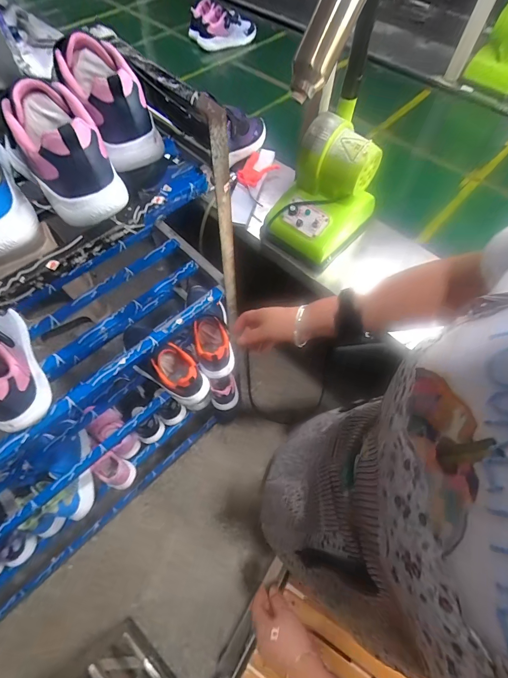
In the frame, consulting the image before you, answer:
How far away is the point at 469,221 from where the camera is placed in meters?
1.026

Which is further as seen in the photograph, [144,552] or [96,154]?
[144,552]

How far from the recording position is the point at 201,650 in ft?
3.281

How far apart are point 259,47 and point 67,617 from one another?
1.996m

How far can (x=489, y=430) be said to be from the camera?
19.5 centimetres

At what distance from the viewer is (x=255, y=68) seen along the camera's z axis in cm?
119.0

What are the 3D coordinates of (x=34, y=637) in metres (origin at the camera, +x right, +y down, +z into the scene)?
(-0.669, 0.907, 1.005)

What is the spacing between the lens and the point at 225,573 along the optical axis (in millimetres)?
1089

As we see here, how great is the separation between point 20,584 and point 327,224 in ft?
4.471

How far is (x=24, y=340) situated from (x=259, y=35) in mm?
1729

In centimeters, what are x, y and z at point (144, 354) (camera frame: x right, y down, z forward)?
(-18.8, 2.7, 56.5)

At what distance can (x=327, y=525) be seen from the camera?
427 mm

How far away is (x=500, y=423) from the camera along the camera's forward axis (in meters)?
0.193

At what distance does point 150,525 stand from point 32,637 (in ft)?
1.433

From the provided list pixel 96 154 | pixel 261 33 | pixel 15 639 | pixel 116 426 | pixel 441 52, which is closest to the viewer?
pixel 96 154

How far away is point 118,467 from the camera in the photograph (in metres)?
0.858

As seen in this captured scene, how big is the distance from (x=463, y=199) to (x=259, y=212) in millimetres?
623

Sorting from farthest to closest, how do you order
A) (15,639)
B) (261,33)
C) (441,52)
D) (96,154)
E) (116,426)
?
1. (261,33)
2. (441,52)
3. (15,639)
4. (116,426)
5. (96,154)

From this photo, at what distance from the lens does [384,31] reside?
4.358 feet

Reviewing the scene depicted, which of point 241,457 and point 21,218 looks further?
point 241,457

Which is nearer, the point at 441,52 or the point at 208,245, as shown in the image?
the point at 208,245

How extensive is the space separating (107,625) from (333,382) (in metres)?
1.093

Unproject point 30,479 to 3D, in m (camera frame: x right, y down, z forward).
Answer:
(-0.546, 0.343, 0.808)
